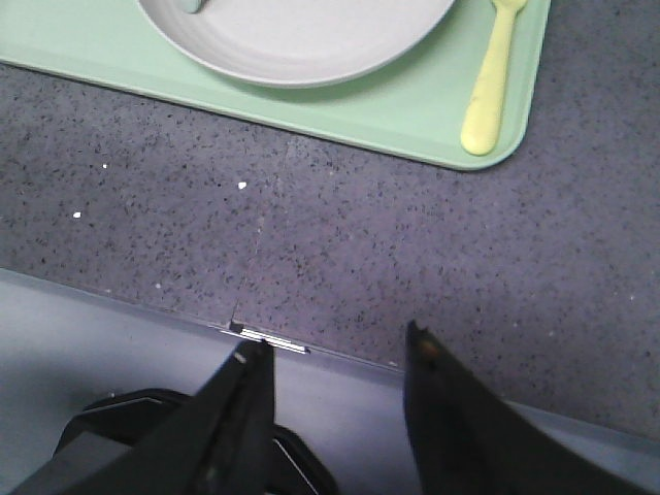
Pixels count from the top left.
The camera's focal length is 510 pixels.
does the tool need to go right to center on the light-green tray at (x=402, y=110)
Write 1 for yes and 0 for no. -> 1
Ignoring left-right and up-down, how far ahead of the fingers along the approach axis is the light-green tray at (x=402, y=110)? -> 234 mm
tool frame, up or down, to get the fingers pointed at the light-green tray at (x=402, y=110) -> up
